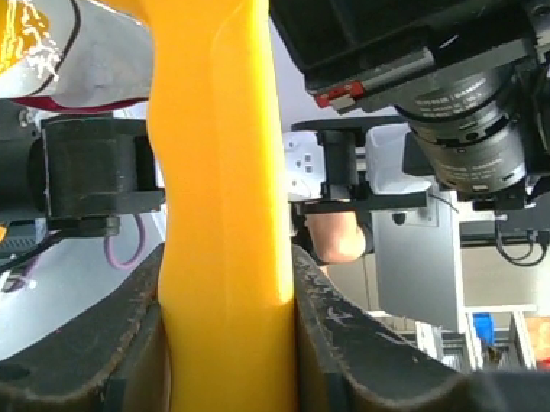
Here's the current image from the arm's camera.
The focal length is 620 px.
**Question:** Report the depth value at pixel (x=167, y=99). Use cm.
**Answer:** Estimated at 10.9 cm.

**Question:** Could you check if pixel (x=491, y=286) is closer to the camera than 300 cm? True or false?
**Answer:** false

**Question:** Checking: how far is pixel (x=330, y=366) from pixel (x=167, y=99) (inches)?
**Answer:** Best guess: 2.2 in.

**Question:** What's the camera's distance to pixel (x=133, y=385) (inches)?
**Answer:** Maybe 2.8 in.

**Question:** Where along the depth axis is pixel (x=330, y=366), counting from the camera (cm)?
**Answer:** Depth: 7.8 cm.

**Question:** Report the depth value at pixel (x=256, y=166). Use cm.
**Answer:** Somewhere near 10.7 cm.

